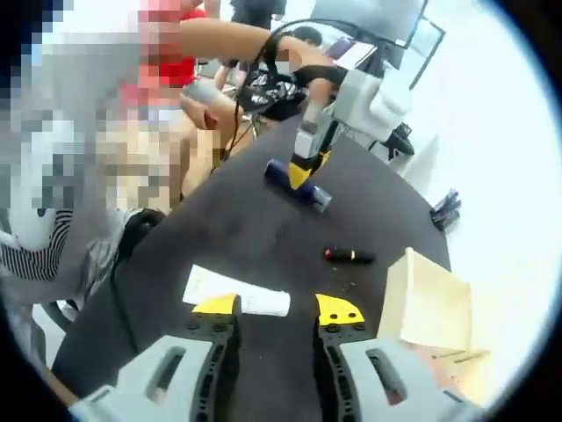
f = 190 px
Looking through the camera, pixel [388, 278] is about 0.230 meters away.
The depth at the table at [219, 229] is 0.236 meters.
Pixel [295, 82] lies at roughly 0.184 meters from the camera.
Between pixel [229, 169] and the white tube at [263, 301], the one lying at greater depth is pixel [229, 169].
From the viewpoint of this photo, pixel [168, 271] is 0.179 meters away.
Pixel [193, 255] has a depth from the camera of 0.203 meters.
Seen from the camera, pixel [240, 201] lies at a depth of 0.273 meters.
Pixel [318, 243] appears at a camera distance of 0.275 meters.
